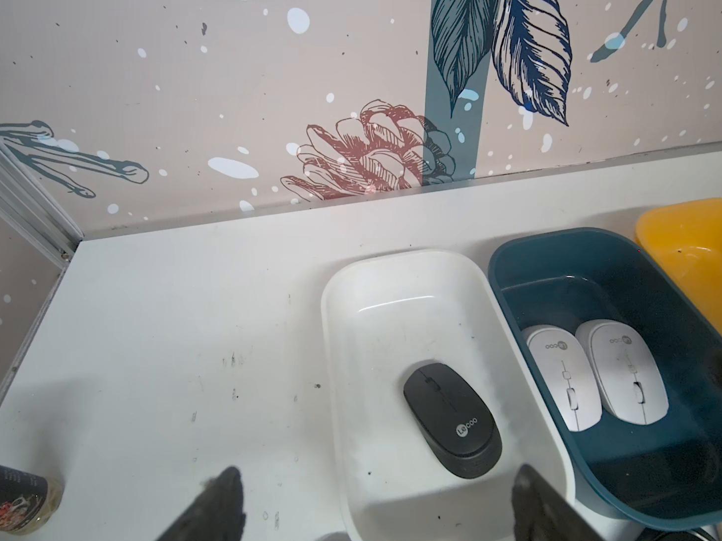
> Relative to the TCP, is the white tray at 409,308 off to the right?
Yes
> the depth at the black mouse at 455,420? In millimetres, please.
283 millimeters
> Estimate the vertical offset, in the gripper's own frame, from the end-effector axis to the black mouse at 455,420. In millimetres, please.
Down by 132 millimeters
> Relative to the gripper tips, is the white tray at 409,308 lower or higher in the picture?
Higher
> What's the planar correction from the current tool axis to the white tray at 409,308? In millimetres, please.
Right by 39 millimeters; down by 102 millimeters
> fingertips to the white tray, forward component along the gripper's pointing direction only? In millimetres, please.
272 millimeters
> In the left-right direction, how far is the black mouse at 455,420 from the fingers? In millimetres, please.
Right by 68 millimeters
